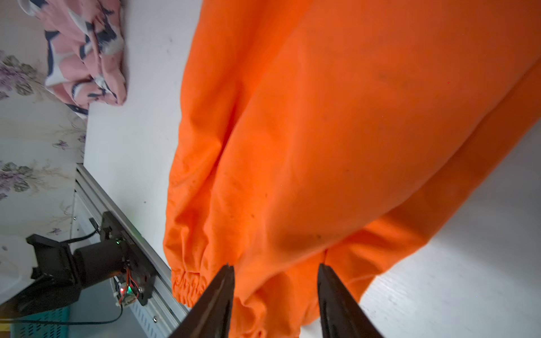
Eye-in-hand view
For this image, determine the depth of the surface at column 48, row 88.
It's about 0.399 m away.
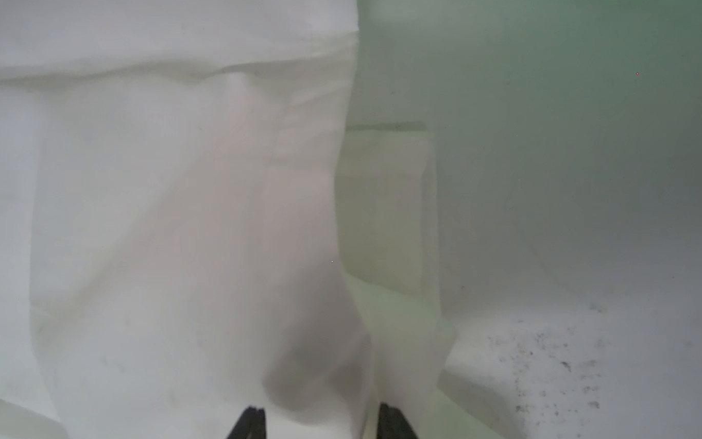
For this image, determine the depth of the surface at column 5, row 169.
It's about 0.128 m away.
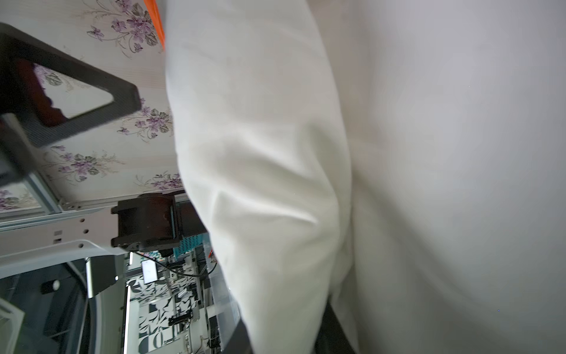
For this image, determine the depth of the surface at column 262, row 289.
It's about 0.060 m away.
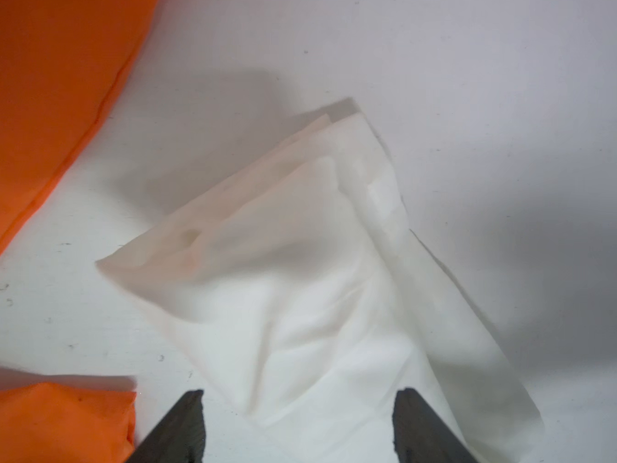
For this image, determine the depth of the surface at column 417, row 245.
It's about 0.199 m away.
